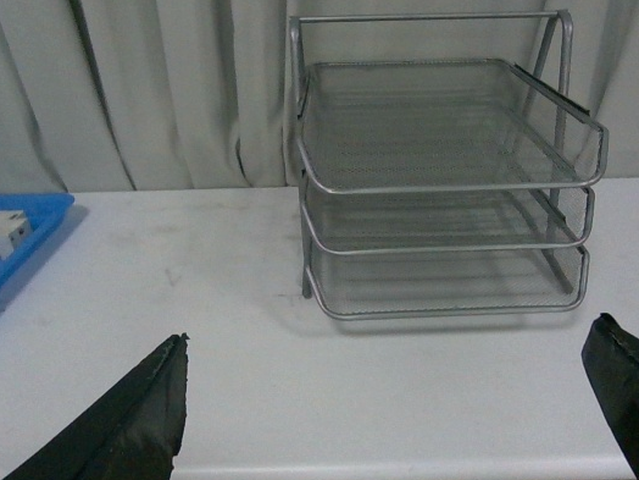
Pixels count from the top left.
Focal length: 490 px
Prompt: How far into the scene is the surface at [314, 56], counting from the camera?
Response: 65.3cm

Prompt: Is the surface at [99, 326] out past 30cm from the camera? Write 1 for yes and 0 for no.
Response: 1

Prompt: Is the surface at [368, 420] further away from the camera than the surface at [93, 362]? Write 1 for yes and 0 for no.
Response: 0

